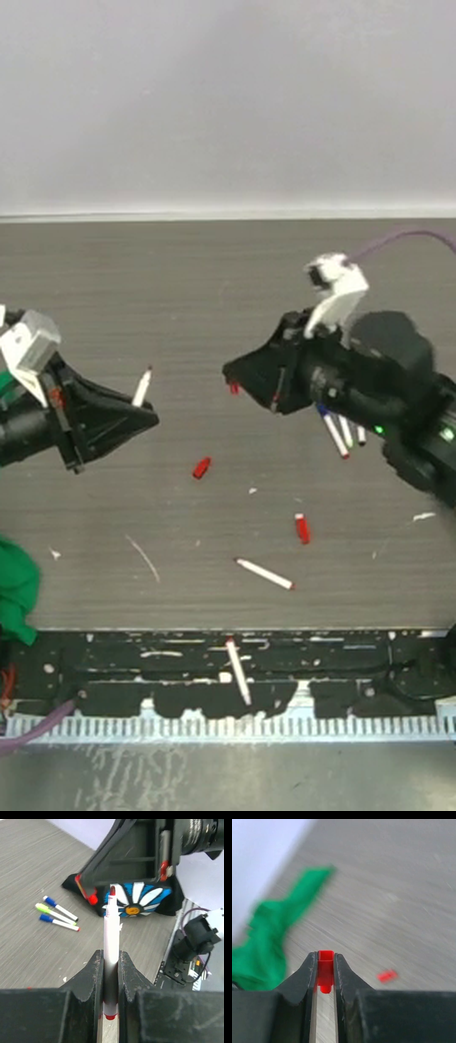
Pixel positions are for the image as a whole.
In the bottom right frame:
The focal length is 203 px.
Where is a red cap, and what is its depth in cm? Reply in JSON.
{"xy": [325, 973], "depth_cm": 13.2}
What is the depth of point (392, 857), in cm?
49.1
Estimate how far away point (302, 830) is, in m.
0.76
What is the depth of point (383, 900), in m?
0.46
